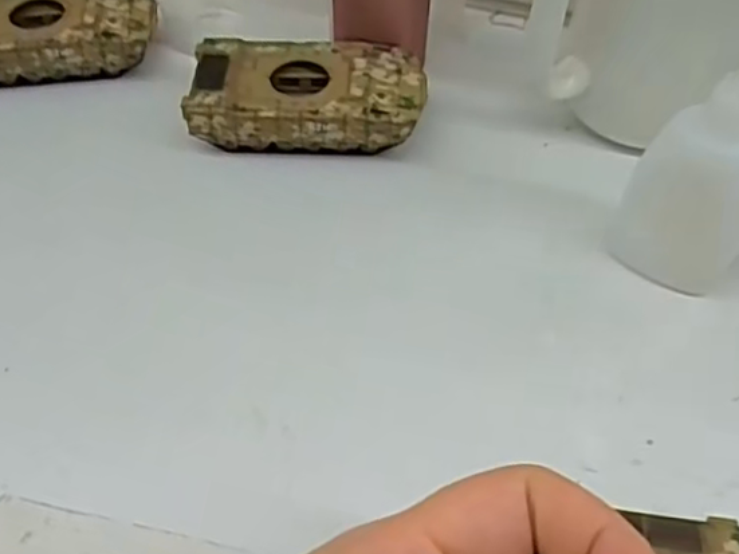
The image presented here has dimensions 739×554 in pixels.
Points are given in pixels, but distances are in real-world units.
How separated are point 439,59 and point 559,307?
15.0cm

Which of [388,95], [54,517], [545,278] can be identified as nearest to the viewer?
[54,517]

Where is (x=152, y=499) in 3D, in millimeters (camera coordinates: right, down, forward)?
(-68, 70, 253)

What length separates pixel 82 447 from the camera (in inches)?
10.47

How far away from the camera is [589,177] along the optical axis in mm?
342

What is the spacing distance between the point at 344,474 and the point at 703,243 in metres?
0.147

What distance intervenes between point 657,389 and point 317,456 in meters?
0.117

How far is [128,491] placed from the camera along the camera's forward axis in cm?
25.5

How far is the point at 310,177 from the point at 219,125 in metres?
0.043

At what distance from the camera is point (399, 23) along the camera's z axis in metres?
0.360

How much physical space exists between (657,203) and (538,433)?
0.091 m

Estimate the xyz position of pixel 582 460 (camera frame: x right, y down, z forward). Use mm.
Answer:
(68, 58, 261)

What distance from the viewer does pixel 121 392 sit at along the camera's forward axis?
27.9 cm

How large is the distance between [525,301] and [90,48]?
0.219 meters

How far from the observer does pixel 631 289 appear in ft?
1.000

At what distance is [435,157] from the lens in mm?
354

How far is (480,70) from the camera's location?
1.275 feet

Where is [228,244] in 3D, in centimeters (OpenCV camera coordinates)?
(-5.5, -1.2, 31.7)

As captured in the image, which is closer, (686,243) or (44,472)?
(44,472)

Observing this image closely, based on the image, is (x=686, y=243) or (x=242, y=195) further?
(x=242, y=195)

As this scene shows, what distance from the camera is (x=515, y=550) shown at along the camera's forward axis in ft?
0.556

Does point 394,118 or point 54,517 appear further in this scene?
point 394,118

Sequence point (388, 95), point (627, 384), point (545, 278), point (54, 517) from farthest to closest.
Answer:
point (388, 95) > point (545, 278) > point (627, 384) > point (54, 517)
